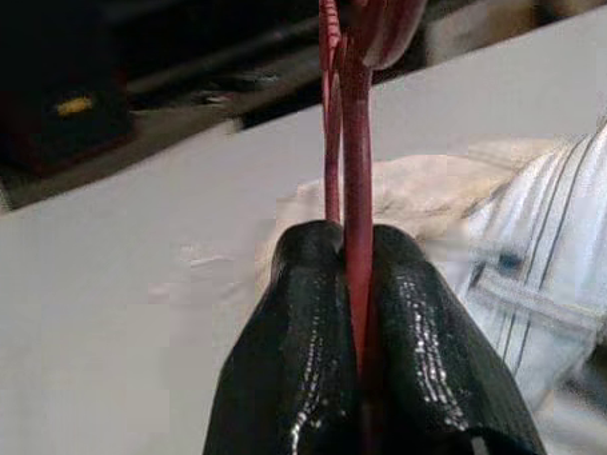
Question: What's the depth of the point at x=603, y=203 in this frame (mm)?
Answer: That's 200 millimeters.

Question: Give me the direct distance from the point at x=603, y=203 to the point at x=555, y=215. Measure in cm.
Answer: It's about 1.7 centimeters.

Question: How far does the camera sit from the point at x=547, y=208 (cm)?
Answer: Around 20.6 centimeters.

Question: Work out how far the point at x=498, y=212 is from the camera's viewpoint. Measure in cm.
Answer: About 21.1 centimeters.

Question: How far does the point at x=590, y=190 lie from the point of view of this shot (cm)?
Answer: That's 20.4 centimeters.

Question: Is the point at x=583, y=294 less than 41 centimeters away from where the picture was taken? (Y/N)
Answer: Y

